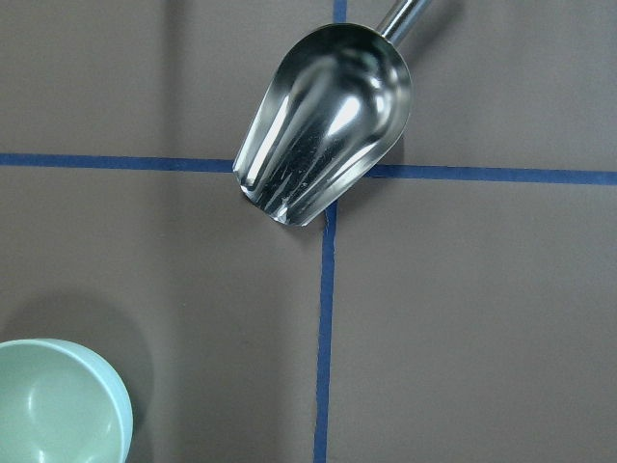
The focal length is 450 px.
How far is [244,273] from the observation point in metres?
0.35

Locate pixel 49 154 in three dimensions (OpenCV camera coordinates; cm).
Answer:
(-21.2, -6.1, 36.2)

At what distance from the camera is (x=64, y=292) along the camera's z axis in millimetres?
364

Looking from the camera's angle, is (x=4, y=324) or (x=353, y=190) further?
(x=4, y=324)

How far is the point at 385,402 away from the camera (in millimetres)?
346

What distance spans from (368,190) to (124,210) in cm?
19.5

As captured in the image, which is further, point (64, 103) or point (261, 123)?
point (64, 103)

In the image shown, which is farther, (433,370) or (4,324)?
(4,324)

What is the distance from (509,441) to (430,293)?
0.13 meters

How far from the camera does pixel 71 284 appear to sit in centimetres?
36.3

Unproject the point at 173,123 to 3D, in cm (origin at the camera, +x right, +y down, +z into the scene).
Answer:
(-10.9, -8.4, 35.5)

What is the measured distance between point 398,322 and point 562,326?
4.83 inches

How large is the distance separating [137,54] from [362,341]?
0.948ft

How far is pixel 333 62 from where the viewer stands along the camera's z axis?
1.033 feet

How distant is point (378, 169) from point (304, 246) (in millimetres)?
83

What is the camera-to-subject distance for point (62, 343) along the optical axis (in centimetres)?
32.1

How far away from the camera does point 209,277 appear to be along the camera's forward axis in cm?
35.5

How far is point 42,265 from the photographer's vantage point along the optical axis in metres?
0.36

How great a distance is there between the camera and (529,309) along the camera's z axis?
1.108 feet

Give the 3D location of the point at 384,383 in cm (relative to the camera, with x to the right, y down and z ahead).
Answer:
(5.8, 11.9, 34.6)

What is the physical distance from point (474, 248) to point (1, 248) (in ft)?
1.25
